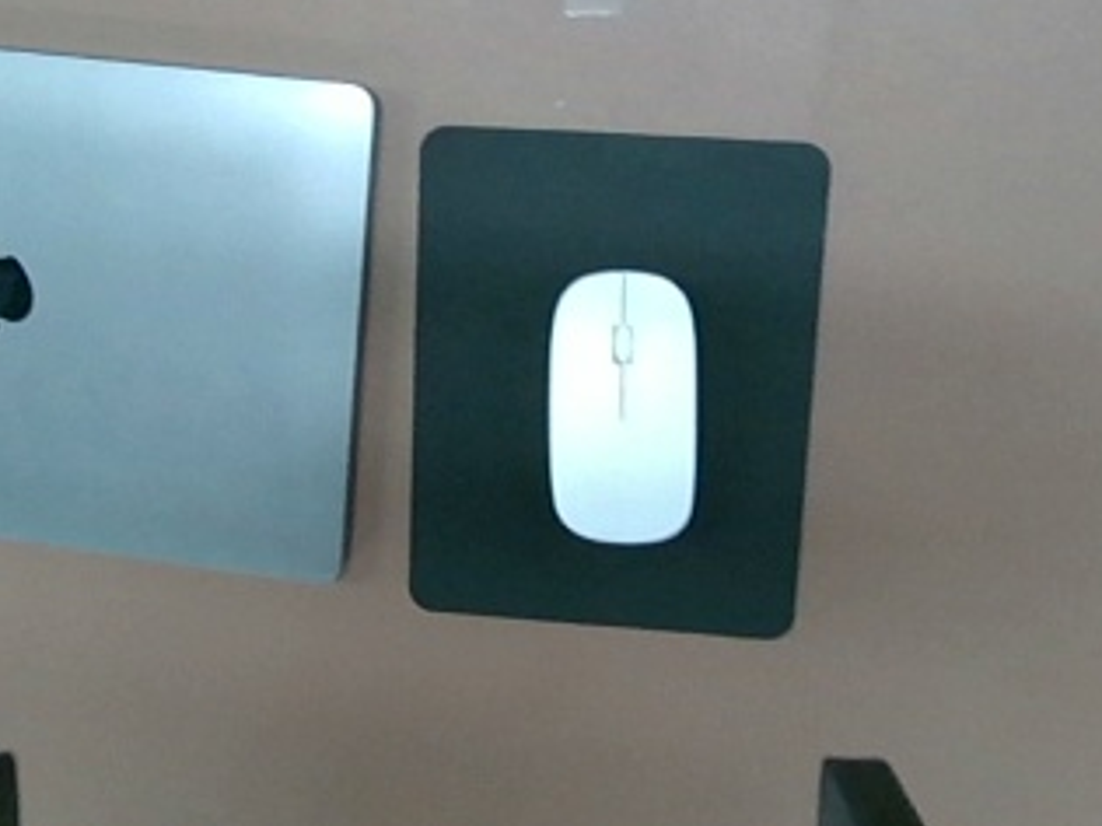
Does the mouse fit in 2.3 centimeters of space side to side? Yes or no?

No

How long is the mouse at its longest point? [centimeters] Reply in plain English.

Based on the photo, the length of the mouse is estimated at 11.3 centimeters.

